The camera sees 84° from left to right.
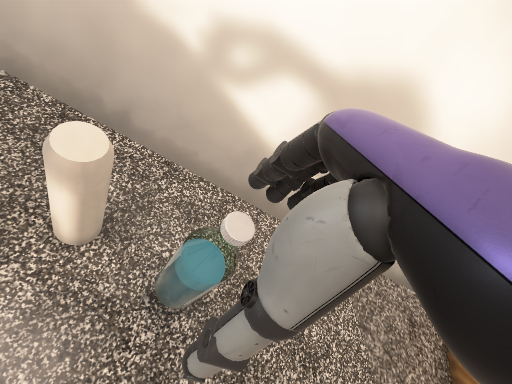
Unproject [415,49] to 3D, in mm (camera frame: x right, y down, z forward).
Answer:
(277, -248, 494)

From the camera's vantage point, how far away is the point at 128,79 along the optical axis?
0.680 metres

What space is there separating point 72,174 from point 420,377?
0.932m

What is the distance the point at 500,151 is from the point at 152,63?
770 millimetres

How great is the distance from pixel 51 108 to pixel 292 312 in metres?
0.732

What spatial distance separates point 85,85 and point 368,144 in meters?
0.802

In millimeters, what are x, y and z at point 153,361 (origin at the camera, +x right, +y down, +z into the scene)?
(-178, 295, 495)

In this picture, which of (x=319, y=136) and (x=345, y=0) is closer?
(x=319, y=136)

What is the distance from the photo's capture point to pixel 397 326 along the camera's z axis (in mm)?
808

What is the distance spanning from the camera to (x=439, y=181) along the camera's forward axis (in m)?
0.099

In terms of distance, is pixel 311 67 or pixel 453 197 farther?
pixel 311 67

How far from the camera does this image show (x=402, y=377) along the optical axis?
72.8cm

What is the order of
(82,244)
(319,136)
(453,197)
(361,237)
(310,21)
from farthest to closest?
(82,244), (310,21), (319,136), (361,237), (453,197)

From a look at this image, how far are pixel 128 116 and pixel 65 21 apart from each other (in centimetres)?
23.6

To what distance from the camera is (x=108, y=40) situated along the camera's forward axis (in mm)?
618

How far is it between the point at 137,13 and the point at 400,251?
65.6 cm

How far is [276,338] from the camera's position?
159 millimetres

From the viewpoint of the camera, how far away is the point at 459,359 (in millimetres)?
91

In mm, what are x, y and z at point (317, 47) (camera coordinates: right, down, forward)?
(114, -269, 529)

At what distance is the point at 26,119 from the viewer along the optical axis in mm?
600

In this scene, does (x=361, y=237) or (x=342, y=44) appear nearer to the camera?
(x=361, y=237)

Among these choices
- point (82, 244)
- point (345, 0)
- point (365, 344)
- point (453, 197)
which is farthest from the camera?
point (365, 344)

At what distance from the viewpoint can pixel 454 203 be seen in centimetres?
9.0
